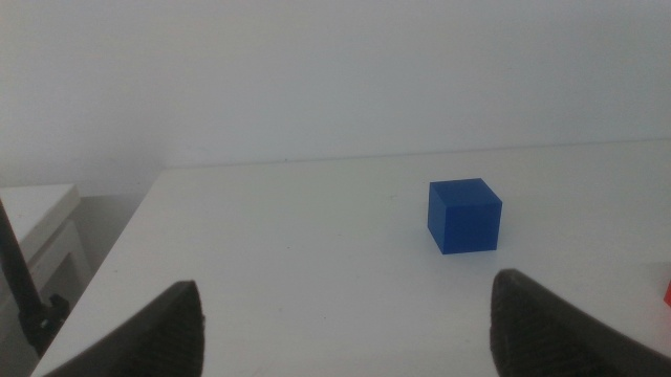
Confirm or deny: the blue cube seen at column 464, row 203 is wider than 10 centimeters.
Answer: nope
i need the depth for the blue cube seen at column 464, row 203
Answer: 42.3 centimeters
